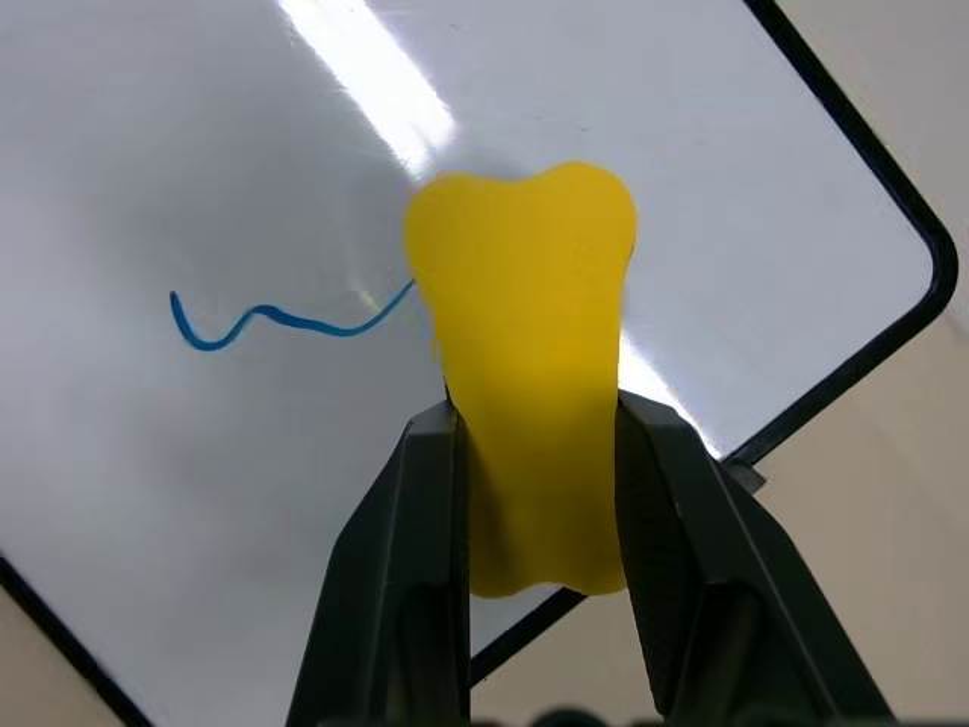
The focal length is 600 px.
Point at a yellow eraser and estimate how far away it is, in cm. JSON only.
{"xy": [517, 261], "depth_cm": 9.1}
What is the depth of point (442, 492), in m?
0.071
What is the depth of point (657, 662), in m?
0.074
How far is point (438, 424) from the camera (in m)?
0.085
